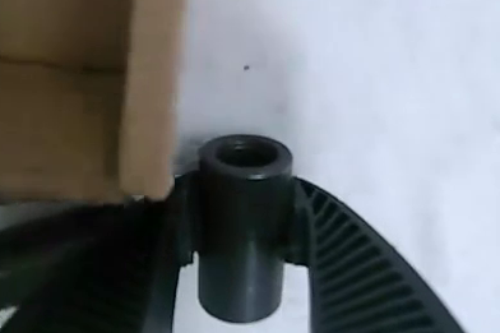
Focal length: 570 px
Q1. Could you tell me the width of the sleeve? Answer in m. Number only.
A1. 0.019

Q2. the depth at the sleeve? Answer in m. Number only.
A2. 0.122

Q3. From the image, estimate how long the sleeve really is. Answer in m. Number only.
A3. 0.042

